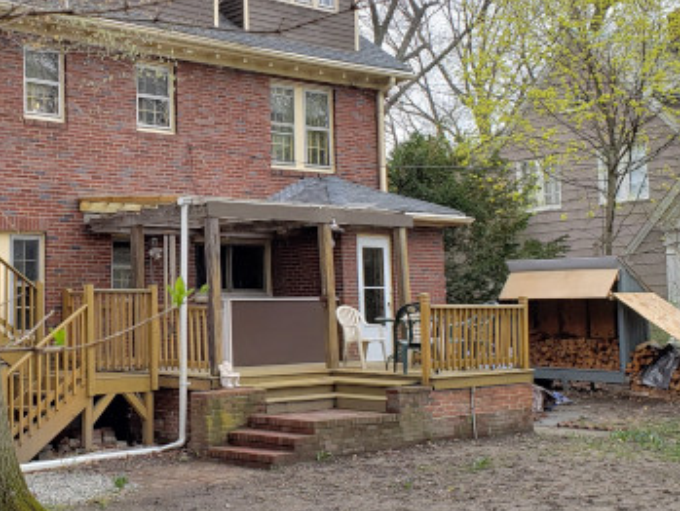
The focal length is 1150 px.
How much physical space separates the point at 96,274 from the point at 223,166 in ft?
9.56

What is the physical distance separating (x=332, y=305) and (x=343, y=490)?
4500mm

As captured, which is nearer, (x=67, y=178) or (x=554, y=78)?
(x=67, y=178)

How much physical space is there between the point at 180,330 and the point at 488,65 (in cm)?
1293

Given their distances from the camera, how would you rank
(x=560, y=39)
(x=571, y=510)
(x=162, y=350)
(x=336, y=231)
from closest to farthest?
(x=571, y=510) → (x=162, y=350) → (x=336, y=231) → (x=560, y=39)

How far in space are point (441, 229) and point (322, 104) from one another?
316 centimetres

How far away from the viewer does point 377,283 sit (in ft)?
63.4

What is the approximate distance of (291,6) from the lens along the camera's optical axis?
63.8ft

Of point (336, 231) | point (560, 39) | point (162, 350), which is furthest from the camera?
point (560, 39)

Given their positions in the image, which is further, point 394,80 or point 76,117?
point 394,80

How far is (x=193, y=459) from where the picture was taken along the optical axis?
1365cm

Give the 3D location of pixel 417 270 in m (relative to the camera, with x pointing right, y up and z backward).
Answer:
(1.31, -0.25, -20.25)

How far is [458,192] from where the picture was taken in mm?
23550

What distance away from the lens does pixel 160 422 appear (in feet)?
48.2

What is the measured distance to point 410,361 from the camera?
16.6m

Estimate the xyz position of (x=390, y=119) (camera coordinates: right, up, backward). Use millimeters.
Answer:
(1453, 3974, -34281)

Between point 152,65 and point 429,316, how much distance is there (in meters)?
5.69

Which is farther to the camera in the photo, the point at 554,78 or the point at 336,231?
the point at 554,78

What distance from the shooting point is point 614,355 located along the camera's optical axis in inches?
851

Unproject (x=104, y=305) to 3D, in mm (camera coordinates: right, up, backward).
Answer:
(-2957, -632, -14305)

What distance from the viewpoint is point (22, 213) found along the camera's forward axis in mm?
15112

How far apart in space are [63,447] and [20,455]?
46.0 inches

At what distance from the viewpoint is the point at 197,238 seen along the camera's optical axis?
17591 mm
